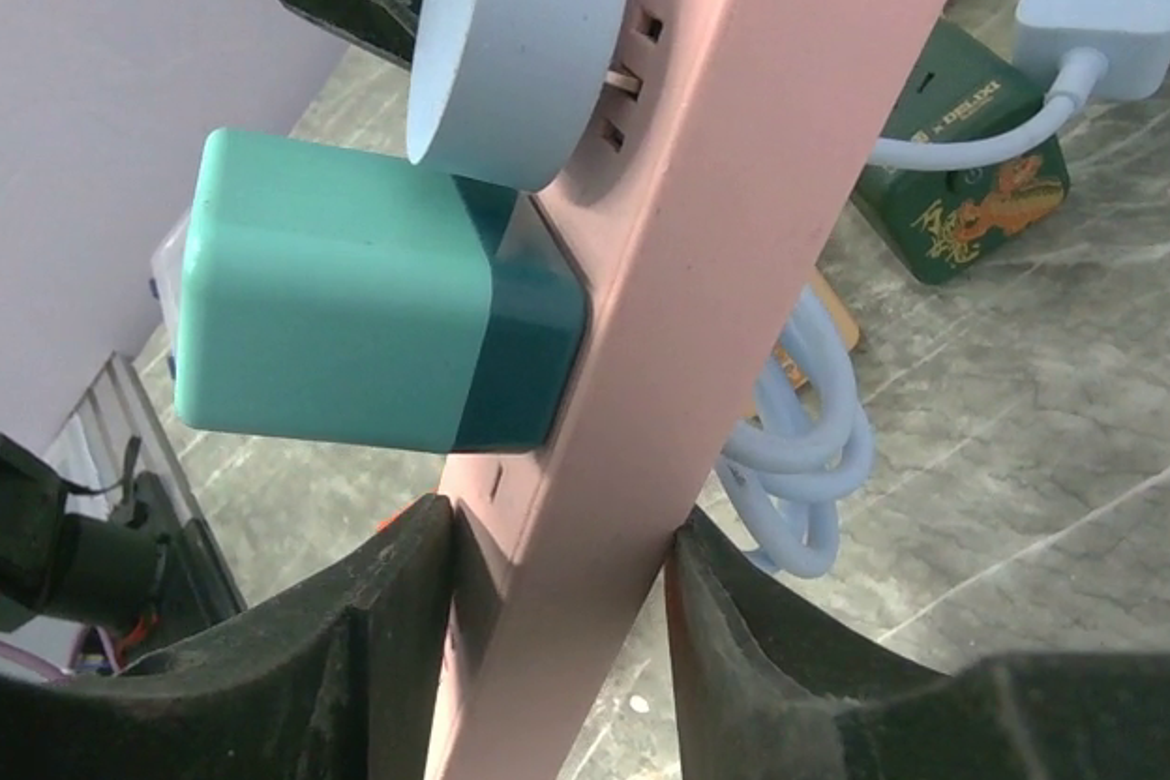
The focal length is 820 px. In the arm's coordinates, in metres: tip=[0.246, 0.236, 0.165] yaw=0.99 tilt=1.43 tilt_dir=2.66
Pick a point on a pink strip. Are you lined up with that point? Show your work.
Pink strip: at (700, 323)
Where the gripper would land if lowered straight down: (559, 514)
Offset right in the picture ≈ 0.048 m
Offset up in the picture ≈ 0.003 m
Picture right, in the arm's axes = (cos(yaw), sin(yaw)) = (cos(0.99), sin(0.99)) = (0.549, 0.836)
Picture up, in the arm's axes = (-sin(yaw), cos(yaw)) = (-0.836, 0.549)
Move = offset right * picture right + offset up * picture up = 0.048 * (0.549, 0.836) + 0.003 * (-0.836, 0.549) = (0.024, 0.042) m
Goal = tip + move = (0.246, 0.236) + (0.024, 0.042) = (0.270, 0.278) m
Length of the move = sqrt(0.024^2 + 0.042^2) = 0.048 m
Lined up (within 0.02 m)? 0.048 >= 0.02, so no
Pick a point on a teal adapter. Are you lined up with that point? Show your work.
Teal adapter: at (334, 295)
Where the gripper would land if lowered straight down: (559, 514)
Offset right in the picture ≈ 0.021 m (as if seen from straight overhead; perspective puts the point's pixel left of the landing spot)
Offset up in the picture ≈ -0.003 m
Picture right, in the arm's axes = (cos(yaw), sin(yaw)) = (cos(0.99), sin(0.99)) = (0.549, 0.836)
Picture up, in the arm's axes = (-sin(yaw), cos(yaw)) = (-0.836, 0.549)
Move = offset right * picture right + offset up * picture up = 0.021 * (0.549, 0.836) + (-0.003) * (-0.836, 0.549) = (0.014, 0.016) m
Goal = tip + move = (0.246, 0.236) + (0.014, 0.016) = (0.260, 0.252) m
Length of the move = sqrt(0.014^2 + 0.016^2) = 0.021 m
Lined up (within 0.02 m)? 0.021 >= 0.02, so no
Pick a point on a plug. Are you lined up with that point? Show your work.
Plug: at (503, 60)
Where the gripper would land if lowered straight down: (559, 514)
Offset right in the picture ≈ 0.046 m (as if seen from straight overhead; perspective puts the point's pixel left of the landing spot)
Offset up in the picture ≈ 0.016 m
Picture right, in the arm's axes = (cos(yaw), sin(yaw)) = (cos(0.99), sin(0.99)) = (0.549, 0.836)
Picture up, in the arm's axes = (-sin(yaw), cos(yaw)) = (-0.836, 0.549)
Move = offset right * picture right + offset up * picture up = 0.046 * (0.549, 0.836) + 0.016 * (-0.836, 0.549) = (0.012, 0.047) m
Goal = tip + move = (0.246, 0.236) + (0.012, 0.047) = (0.258, 0.283) m
Length of the move = sqrt(0.012^2 + 0.047^2) = 0.049 m
Lined up (within 0.02 m)? 0.049 >= 0.02, so no
